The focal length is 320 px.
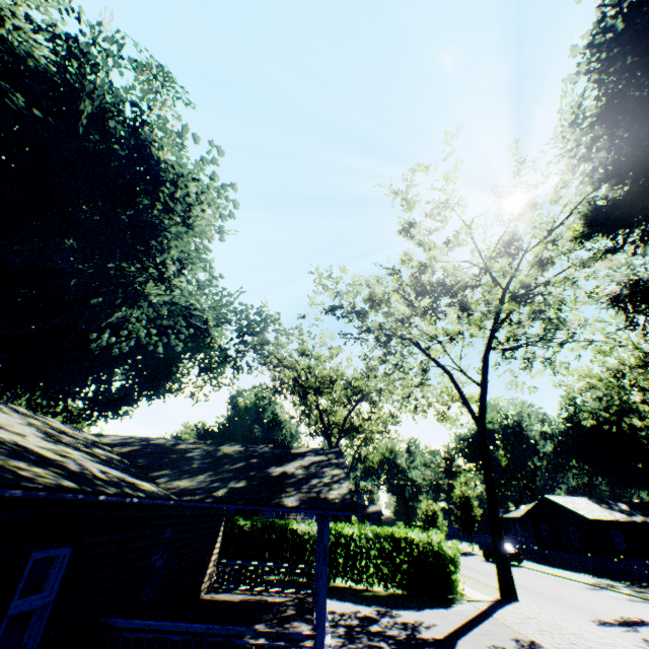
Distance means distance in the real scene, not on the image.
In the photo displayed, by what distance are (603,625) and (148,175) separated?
28.3 m

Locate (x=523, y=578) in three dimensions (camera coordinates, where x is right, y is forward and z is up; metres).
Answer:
(15.03, 24.48, -19.17)

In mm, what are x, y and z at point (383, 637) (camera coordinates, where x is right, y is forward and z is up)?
(1982, 10844, -10454)

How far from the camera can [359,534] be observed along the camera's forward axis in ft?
60.1

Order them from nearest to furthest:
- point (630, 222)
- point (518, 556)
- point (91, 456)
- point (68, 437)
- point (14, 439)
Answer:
point (14, 439) → point (91, 456) → point (68, 437) → point (630, 222) → point (518, 556)

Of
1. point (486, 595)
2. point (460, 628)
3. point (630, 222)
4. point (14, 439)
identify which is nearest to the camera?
point (14, 439)

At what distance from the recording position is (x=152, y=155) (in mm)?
14906

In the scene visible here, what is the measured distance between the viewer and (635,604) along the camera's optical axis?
1805 cm

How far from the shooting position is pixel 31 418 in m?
9.45

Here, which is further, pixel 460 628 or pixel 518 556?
pixel 518 556

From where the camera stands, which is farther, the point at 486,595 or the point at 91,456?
the point at 486,595

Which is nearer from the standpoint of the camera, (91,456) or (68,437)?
(91,456)

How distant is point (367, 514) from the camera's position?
7206 centimetres

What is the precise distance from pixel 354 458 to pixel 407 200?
4240 centimetres

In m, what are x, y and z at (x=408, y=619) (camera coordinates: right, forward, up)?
(3.34, 12.95, -11.76)

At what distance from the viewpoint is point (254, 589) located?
15.3m

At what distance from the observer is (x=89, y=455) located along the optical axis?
7750mm

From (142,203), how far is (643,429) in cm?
6394

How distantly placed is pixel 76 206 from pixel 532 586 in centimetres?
3346

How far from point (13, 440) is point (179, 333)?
16350 millimetres

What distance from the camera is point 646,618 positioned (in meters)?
15.4

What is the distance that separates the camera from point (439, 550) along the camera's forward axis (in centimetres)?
1770

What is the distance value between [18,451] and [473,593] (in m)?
22.1
